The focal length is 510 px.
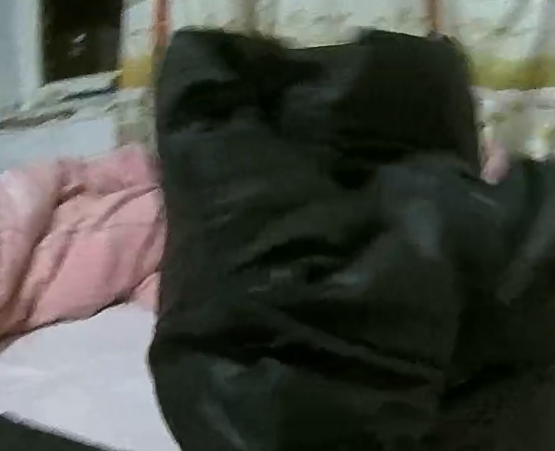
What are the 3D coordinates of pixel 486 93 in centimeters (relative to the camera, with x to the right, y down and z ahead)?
(51.6, -34.6, 118.2)

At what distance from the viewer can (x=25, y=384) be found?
0.529m

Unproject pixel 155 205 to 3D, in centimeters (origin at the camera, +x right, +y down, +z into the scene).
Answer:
(-18.9, -3.3, 77.7)

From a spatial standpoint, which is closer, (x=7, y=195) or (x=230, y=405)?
(x=230, y=405)

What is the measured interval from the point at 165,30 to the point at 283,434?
52.25 inches

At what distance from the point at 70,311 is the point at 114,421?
0.268m

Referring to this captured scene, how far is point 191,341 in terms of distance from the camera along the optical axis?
83mm

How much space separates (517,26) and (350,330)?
131.5cm

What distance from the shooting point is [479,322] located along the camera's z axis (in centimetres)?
8.4

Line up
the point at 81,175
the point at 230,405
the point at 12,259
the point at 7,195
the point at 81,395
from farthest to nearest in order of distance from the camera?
the point at 81,175
the point at 7,195
the point at 12,259
the point at 81,395
the point at 230,405

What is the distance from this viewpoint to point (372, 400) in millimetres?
76

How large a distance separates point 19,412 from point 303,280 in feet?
1.695

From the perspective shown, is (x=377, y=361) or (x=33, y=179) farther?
(x=33, y=179)

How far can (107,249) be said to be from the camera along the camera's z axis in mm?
712

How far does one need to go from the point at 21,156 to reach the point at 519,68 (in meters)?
1.530

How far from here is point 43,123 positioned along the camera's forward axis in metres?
1.538

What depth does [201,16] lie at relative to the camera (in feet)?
3.950

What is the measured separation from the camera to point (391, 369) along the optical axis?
0.253 feet

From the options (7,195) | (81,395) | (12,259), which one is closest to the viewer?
(81,395)

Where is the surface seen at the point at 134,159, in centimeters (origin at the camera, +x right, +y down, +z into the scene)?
(-28.0, -13.4, 97.6)

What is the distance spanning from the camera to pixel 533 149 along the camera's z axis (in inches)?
47.80

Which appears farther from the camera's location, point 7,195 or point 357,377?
point 7,195

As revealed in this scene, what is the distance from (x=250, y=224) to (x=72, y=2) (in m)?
1.896
